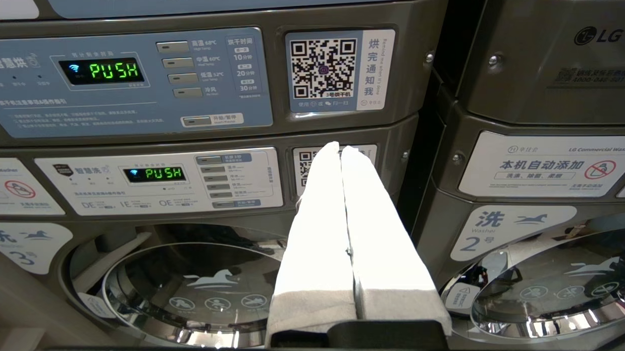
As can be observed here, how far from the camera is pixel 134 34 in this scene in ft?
0.91

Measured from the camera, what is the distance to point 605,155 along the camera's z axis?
39.3cm

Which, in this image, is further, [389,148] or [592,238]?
[592,238]

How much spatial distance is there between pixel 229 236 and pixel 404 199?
29.7cm

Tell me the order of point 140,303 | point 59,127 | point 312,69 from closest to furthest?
point 312,69
point 59,127
point 140,303

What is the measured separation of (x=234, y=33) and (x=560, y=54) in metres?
0.30

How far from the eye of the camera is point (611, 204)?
0.46m

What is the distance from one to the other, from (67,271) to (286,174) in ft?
1.62

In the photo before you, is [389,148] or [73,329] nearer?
[389,148]

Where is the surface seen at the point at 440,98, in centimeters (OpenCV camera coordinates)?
(16.3, -9.9, 42.0)

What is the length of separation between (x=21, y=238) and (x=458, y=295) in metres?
0.78

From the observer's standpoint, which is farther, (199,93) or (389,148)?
(389,148)

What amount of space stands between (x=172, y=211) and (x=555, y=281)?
0.72m

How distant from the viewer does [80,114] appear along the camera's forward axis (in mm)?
330

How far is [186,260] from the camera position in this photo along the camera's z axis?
0.59 metres

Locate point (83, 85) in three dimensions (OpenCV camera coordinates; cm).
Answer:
(-21.6, -8.5, 30.8)

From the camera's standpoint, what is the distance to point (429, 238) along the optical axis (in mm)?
549

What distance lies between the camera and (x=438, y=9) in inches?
11.96

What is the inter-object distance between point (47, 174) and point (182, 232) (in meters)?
0.19

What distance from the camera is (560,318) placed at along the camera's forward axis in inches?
30.60

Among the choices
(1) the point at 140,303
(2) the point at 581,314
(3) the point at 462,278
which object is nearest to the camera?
(3) the point at 462,278

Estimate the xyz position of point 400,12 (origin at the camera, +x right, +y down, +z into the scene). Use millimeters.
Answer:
(76, -142, 287)

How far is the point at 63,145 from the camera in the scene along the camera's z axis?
0.37 m
